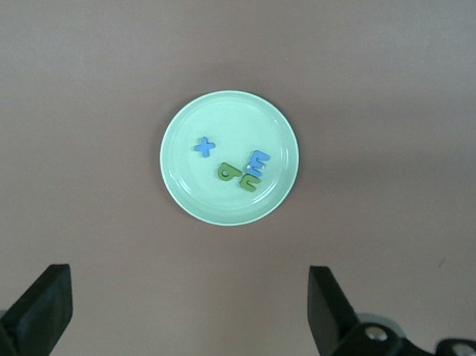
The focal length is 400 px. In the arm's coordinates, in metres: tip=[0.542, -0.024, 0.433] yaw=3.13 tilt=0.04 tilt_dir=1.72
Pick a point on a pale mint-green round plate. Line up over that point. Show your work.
Pale mint-green round plate: pixel (238, 121)
Where the gripper would land: (206, 143)
Gap right in the picture: about 0.047 m
Gap up in the picture: about 0.032 m
Picture right, in the arm's axes = (cos(yaw), sin(yaw)) = (cos(3.13), sin(3.13)) = (-1.000, 0.012)
Picture up, in the arm's axes = (-sin(yaw), cos(yaw)) = (-0.012, -1.000)
Move = gap right * picture right + gap up * picture up = 0.047 * (-1.000, 0.012) + 0.032 * (-0.012, -1.000) = (-0.047, -0.031) m
New position = tip + move = (0.542, -0.024) + (-0.047, -0.031) = (0.495, -0.055) m
Distance to move = sqrt((-0.047)^2 + (-0.031)^2) = 0.056 m
Already lined up (within 0.02 m)? 0.056 >= 0.02, so no
